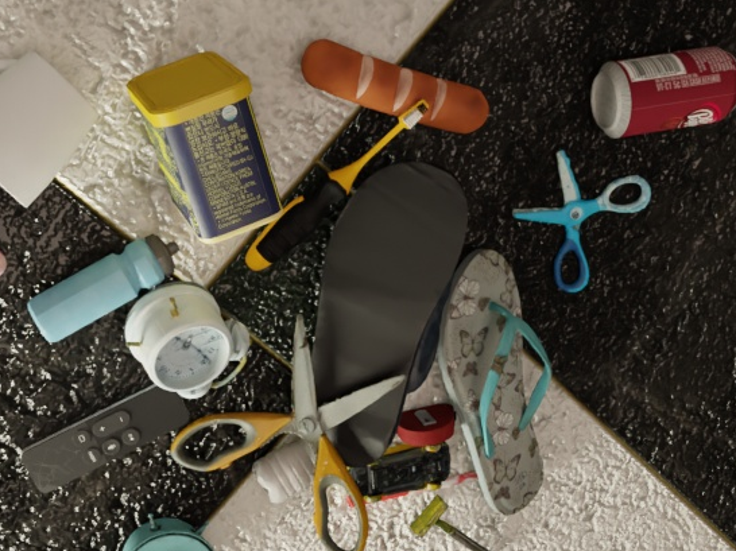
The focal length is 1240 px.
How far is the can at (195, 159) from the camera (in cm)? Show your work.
Edges: (179, 59), (250, 230)
Real size across the line of sight: about 14.0 cm
Size in the image = sqrt((250 - 179)^2 + (230 - 59)^2) = 185 px
Depth = focal length * real size / size in the image = 1240 * 14.0 / 185 = 93.8 cm
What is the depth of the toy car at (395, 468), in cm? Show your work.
Edges: (356, 482), (450, 461)
Real size across the line of sight: about 9.0 cm
Size in the image = sqrt((450 - 356)^2 + (482 - 461)^2) = 96 px
Depth = focal length * real size / size in the image = 1240 * 9.0 / 96 = 116.2 cm
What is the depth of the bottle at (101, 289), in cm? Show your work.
Edges: (35, 325), (174, 247)
Real size across the line of sight: about 13.0 cm
Size in the image = sqrt((174 - 35)^2 + (325 - 247)^2) = 159 px
Depth = focal length * real size / size in the image = 1240 * 13.0 / 159 = 101.4 cm
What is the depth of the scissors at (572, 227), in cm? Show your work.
Edges: (641, 176), (557, 288)
Real size across the line of sight: about 12.5 cm
Size in the image = sqrt((641 - 557)^2 + (288 - 176)^2) = 140 px
Depth = focal length * real size / size in the image = 1240 * 12.5 / 140 = 110.7 cm
